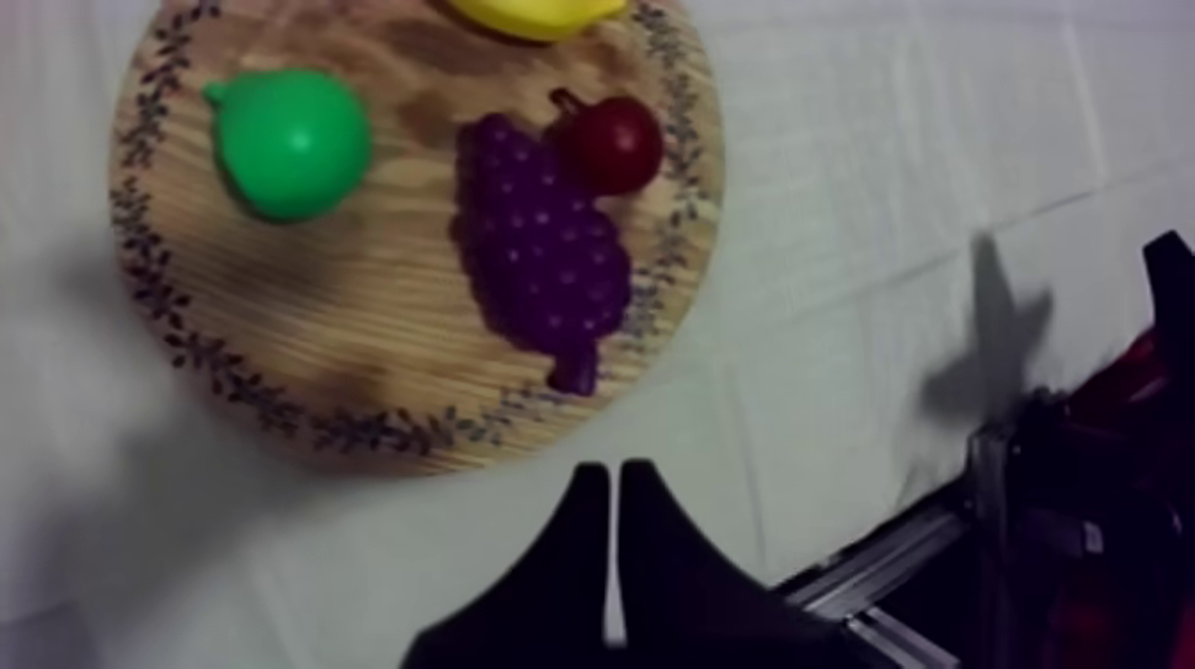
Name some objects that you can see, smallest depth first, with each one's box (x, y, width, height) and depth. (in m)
green toy fruit: [205, 69, 167, 153], 0.254 m
purple grape bunch: [459, 114, 172, 281], 0.302 m
red cherry: [551, 89, 114, 107], 0.312 m
round wooden board: [110, 0, 614, 473], 0.327 m

